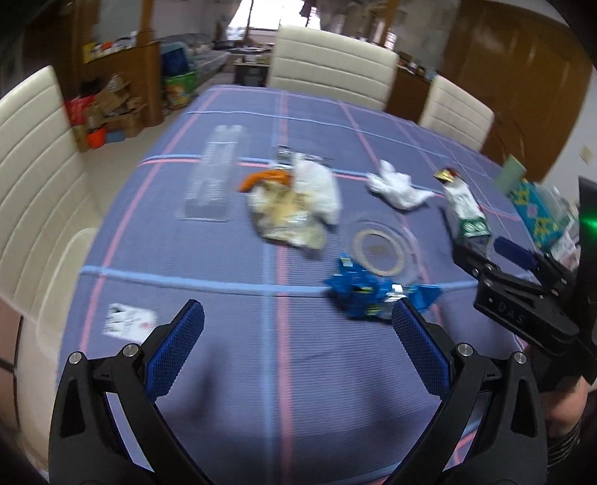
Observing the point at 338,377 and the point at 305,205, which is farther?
the point at 305,205

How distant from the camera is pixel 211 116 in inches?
13.40

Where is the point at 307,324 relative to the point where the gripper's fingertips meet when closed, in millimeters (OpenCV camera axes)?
(7, 27, 31)

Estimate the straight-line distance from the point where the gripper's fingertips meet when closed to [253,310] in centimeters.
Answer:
4.6

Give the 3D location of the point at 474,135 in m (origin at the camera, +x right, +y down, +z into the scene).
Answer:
(0.796, -0.470, 0.731)

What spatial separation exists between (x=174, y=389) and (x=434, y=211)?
14.07 inches

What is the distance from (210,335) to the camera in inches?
5.56

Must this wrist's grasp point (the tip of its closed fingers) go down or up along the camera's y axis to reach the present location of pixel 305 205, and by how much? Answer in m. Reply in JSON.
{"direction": "up", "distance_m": 0.065}

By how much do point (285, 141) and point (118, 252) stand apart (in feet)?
0.866

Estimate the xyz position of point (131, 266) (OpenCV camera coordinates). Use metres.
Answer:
(-0.139, 0.022, 0.156)

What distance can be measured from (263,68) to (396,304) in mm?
3326

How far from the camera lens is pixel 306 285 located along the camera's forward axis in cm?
18.2

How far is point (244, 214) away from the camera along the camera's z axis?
0.706 feet

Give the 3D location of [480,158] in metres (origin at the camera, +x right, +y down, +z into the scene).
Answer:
(0.651, -0.289, 0.589)

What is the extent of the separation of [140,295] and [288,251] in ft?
0.428

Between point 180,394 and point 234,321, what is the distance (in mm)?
67

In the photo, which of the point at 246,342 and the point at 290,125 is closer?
the point at 246,342

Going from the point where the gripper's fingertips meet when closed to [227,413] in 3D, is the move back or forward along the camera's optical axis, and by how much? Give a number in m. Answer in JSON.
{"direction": "back", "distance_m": 0.021}

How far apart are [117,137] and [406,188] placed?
2348mm

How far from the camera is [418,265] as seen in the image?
218mm

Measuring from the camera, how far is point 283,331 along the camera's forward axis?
154 mm

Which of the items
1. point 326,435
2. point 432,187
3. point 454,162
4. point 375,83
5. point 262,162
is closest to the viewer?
point 326,435

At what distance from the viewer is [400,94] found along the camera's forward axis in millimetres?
1589

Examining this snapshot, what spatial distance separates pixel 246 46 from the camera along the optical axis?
3.900 meters

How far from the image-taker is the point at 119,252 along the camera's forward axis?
161mm

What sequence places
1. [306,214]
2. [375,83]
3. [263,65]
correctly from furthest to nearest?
[263,65], [375,83], [306,214]
